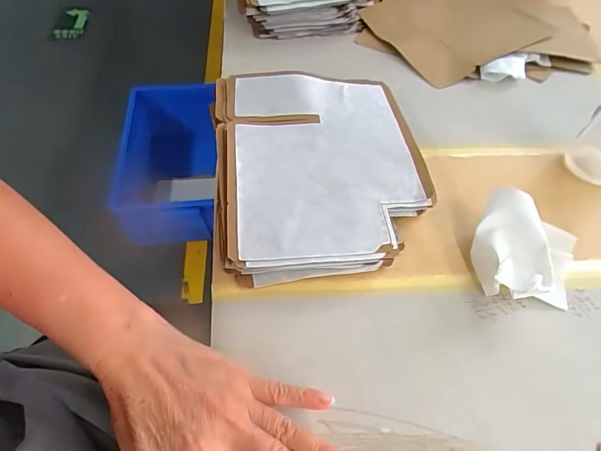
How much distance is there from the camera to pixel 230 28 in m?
0.58

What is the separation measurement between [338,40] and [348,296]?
0.40m

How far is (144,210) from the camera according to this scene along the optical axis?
1116mm

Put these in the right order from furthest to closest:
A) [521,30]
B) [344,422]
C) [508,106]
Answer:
1. [521,30]
2. [508,106]
3. [344,422]

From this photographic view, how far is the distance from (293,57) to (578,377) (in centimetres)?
49.5

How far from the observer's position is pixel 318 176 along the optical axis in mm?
400

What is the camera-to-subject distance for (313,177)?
15.72 inches

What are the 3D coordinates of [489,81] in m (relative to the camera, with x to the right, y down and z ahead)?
(0.256, -0.196, 0.554)

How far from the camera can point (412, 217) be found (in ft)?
1.35

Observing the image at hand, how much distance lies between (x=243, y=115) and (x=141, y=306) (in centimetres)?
23.9

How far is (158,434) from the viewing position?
0.25 m

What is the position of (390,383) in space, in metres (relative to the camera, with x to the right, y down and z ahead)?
(0.070, 0.124, 0.323)

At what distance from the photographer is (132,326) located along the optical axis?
0.28 meters

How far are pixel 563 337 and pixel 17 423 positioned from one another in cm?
42.2

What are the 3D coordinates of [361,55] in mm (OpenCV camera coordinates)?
(86, -242, 580)

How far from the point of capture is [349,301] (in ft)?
1.18

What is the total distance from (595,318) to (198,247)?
1.02 m

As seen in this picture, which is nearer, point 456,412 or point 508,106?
point 456,412

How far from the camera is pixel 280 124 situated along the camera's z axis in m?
0.44

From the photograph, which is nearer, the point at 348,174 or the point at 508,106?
the point at 348,174

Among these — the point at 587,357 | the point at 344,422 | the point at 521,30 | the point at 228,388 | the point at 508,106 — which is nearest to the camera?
the point at 228,388

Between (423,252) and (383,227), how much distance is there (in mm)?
55

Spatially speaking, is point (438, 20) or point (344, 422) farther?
point (438, 20)
